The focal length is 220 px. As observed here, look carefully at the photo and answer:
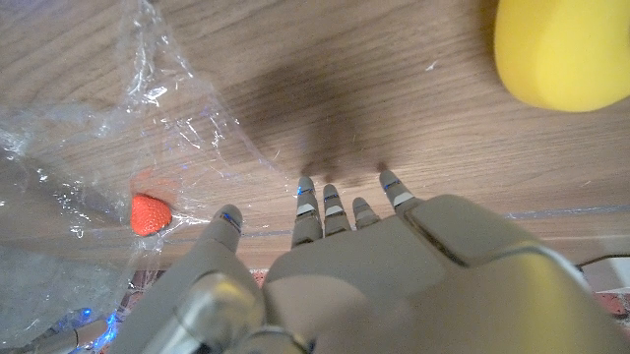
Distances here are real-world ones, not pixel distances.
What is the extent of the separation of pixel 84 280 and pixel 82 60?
0.921 m

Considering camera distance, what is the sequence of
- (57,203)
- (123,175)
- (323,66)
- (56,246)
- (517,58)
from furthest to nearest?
(56,246)
(57,203)
(123,175)
(323,66)
(517,58)

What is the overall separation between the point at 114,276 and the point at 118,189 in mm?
774

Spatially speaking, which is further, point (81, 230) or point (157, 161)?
point (81, 230)

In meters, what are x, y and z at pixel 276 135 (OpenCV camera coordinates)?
(-0.027, -0.035, 0.173)

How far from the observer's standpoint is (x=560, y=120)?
0.481 feet

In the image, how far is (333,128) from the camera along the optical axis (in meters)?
0.164

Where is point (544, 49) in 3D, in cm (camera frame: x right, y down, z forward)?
(9.2, -4.8, 8.6)

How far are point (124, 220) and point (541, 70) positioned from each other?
1.618 ft

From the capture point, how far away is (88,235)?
1.480 ft

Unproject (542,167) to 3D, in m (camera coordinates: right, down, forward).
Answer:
(0.200, -0.012, 0.188)

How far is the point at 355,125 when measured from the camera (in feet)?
0.525

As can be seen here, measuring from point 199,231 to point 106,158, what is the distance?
20.0cm

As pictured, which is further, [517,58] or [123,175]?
[123,175]

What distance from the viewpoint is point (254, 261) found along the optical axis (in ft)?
1.836

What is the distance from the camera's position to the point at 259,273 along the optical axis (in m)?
0.646

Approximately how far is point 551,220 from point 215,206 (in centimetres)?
42.7

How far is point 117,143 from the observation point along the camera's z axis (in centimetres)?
19.2

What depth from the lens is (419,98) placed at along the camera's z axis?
139 millimetres

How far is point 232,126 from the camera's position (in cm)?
16.8

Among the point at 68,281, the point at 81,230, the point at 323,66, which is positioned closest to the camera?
the point at 323,66

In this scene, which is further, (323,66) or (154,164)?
(154,164)

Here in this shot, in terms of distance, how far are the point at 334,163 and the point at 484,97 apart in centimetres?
11.2
